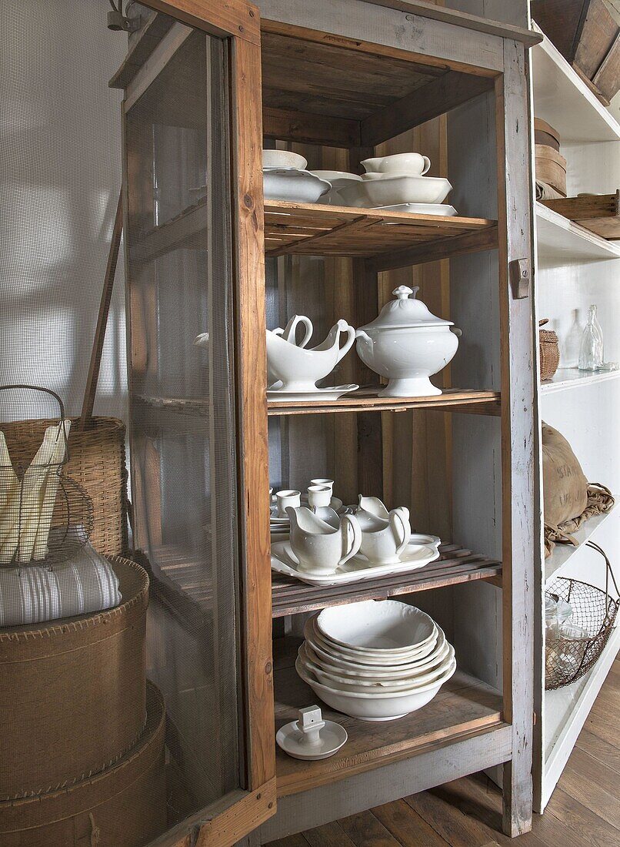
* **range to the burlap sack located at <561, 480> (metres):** 2.92
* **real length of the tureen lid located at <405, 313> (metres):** 0.20
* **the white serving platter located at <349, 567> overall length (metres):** 0.36
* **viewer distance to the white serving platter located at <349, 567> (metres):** 2.44
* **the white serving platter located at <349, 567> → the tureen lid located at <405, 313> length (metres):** 0.57
